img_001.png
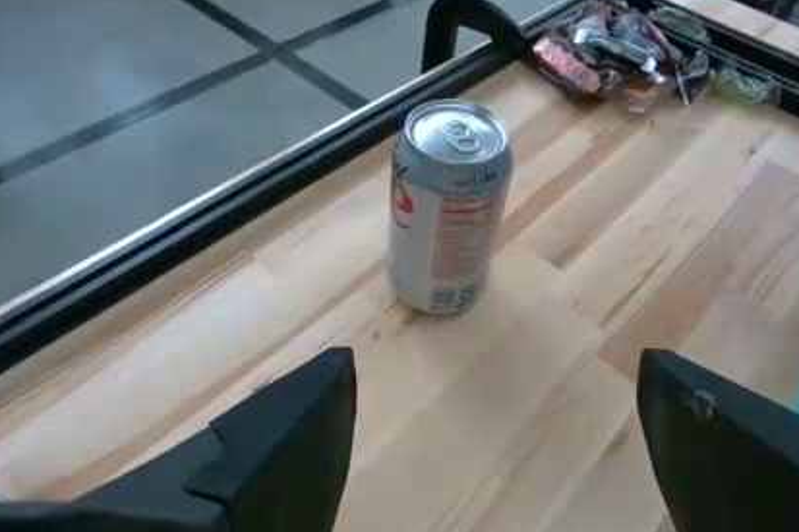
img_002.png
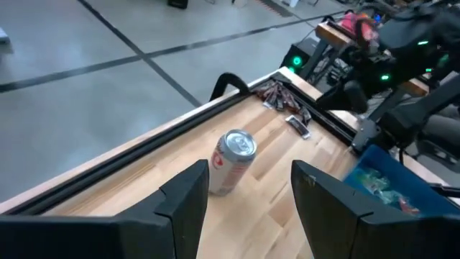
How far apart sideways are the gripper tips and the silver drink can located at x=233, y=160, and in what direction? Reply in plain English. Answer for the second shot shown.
Roughly 8 millimetres left for the silver drink can located at x=233, y=160.
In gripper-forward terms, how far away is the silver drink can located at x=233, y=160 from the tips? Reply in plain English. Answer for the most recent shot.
Close to 226 millimetres.
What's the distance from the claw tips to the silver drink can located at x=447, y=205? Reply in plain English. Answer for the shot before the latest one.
About 224 millimetres.
